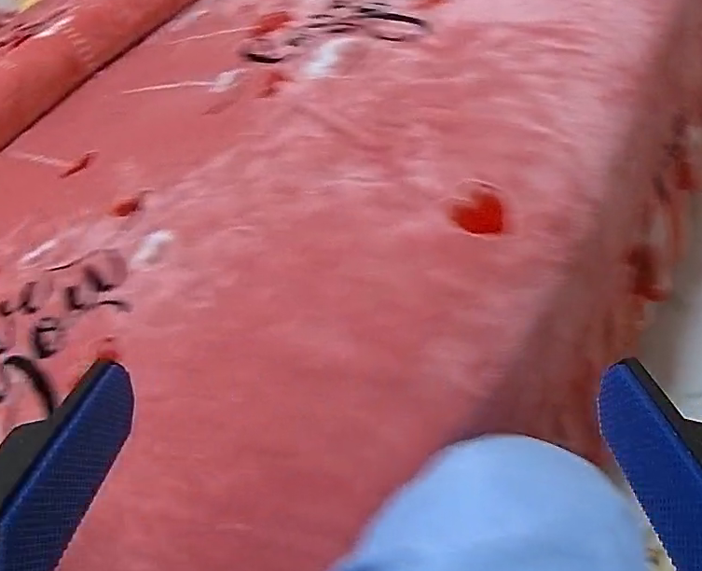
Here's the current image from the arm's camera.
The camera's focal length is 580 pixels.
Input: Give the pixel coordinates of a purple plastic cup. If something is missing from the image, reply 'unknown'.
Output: unknown
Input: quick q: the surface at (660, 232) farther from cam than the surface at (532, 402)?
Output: yes
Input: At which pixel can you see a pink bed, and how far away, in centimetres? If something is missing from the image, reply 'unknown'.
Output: (343, 151), 48.0cm
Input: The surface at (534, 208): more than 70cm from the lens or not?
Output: no
